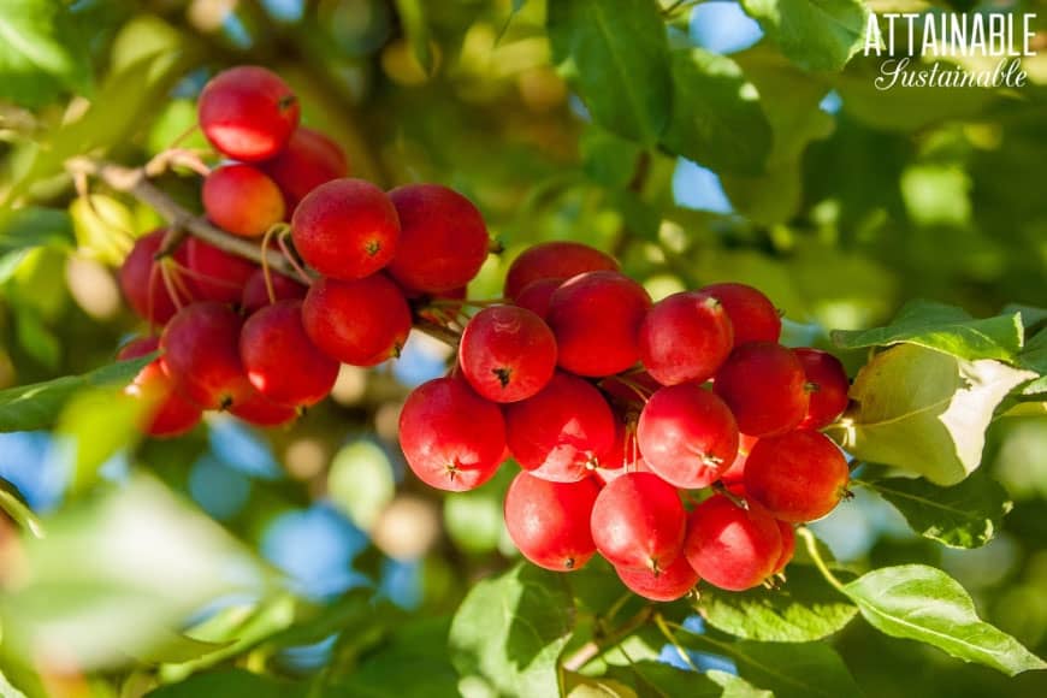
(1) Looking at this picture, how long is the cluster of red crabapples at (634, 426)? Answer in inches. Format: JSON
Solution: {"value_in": 3.7}
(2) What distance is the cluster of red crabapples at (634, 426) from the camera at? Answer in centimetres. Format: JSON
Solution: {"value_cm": 40.5}
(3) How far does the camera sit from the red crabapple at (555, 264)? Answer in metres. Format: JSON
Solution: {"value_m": 0.436}
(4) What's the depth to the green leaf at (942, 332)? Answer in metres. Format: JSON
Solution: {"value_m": 0.372}
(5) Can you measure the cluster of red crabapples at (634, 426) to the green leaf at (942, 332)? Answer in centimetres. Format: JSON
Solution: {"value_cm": 7.4}
